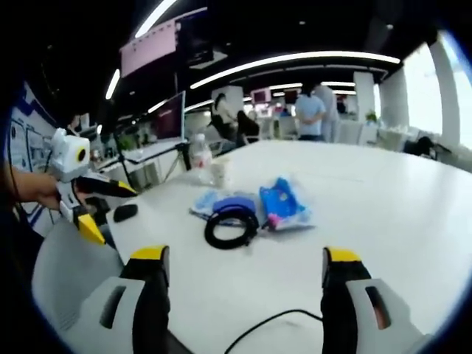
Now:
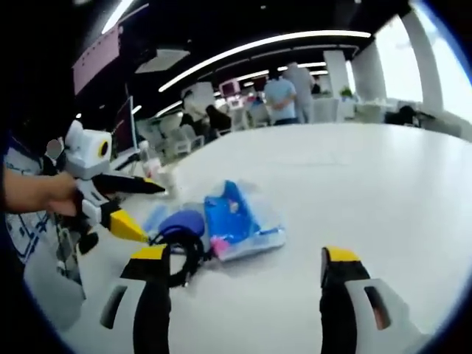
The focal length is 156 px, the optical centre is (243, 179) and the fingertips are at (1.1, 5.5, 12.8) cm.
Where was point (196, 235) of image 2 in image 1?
[252, 212]
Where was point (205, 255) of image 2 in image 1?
[261, 226]
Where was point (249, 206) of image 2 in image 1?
[296, 196]
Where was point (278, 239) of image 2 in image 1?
[312, 221]
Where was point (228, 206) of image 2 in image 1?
[278, 194]
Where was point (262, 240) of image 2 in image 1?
[305, 218]
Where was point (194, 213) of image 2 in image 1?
[245, 199]
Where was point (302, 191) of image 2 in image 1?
[328, 195]
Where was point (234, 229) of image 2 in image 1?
[284, 210]
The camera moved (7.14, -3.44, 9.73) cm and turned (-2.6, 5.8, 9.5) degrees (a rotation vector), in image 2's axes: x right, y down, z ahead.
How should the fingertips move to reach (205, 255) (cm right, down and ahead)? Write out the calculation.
Same point in image 1: (261, 226)
Lens distortion: too large to triangulate
Estimated depth ≈ 19.0 cm
Right of the camera ≈ -5.2 cm
Down from the camera ≈ 10.3 cm
From the fingertips = (right, down, depth) - fingertips = (-5.2, 10.3, 19.0) - (1.1, 5.5, 12.8) = (-6.3, 4.8, 6.2) cm
Between the fingers? no
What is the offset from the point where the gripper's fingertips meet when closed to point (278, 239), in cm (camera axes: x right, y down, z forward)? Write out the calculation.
Same point in image 1: (312, 221)
Lens distortion: small
Without the rotation = (312, 221) rotated by (2.6, -5.8, -9.5) degrees = (298, 202)
Shift in y = 202 - 239 = -37 px
Pixels from centre = 202 - 179 = 23 px
Depth = (focal length × move down - pixels from centre × move ahead) / shift = (156 × (-3.44) - 23 × 9.73) / (-37) = (-536.64 - 223.79) / (-37) = -760.43 / (-37) = 20.6 cm
Right of the camera ≈ 5.0 cm
Down from the camera ≈ 8.4 cm
From the fingertips = (right, down, depth) - fingertips = (5.0, 8.4, 20.6) - (1.1, 5.5, 12.8) = (3.9, 2.9, 7.8) cm
Between the fingers? no
